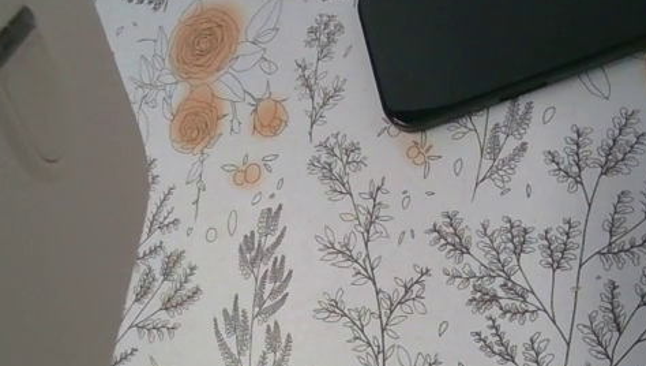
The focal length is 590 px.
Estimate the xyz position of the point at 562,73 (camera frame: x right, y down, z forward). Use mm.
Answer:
(86, -39, 214)

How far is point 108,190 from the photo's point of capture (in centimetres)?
8.3

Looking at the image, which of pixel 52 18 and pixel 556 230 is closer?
pixel 52 18

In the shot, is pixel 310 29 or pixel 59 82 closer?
pixel 59 82

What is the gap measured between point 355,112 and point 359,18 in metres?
0.040

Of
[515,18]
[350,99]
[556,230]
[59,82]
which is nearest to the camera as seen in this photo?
[59,82]

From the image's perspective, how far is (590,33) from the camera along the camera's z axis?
0.212m

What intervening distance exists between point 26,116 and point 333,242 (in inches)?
6.87

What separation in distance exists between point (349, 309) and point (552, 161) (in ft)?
0.302

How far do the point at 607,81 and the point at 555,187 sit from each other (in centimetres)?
4.3

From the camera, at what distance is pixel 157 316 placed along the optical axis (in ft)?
0.836

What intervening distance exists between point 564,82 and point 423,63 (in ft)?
0.174

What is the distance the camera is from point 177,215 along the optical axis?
26.6 cm

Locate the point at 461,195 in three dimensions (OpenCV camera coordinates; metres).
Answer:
(0.052, 0.005, 0.219)

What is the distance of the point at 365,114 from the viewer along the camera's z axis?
0.245 meters

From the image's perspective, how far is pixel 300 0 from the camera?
0.902ft

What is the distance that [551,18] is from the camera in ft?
0.718

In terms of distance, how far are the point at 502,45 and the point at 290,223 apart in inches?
4.21

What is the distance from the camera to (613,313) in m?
0.188

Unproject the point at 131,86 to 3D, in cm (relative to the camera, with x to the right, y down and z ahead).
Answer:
(-9.6, -4.8, 30.0)

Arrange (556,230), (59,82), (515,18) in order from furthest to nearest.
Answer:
(515,18), (556,230), (59,82)

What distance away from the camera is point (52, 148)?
70 millimetres

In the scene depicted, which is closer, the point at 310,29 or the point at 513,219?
the point at 513,219
